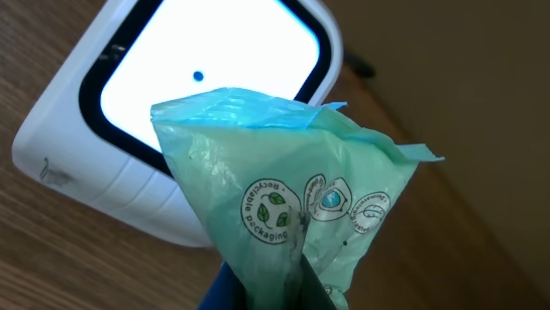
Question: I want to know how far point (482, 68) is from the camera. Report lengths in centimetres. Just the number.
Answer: 22.3

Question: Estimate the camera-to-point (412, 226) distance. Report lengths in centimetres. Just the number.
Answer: 30.9

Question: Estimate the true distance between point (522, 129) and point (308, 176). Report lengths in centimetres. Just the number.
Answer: 24.8

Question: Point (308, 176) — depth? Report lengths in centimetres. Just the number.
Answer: 8.0

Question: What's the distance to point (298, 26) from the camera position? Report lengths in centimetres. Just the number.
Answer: 13.7

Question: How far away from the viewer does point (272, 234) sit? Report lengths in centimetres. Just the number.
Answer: 7.6

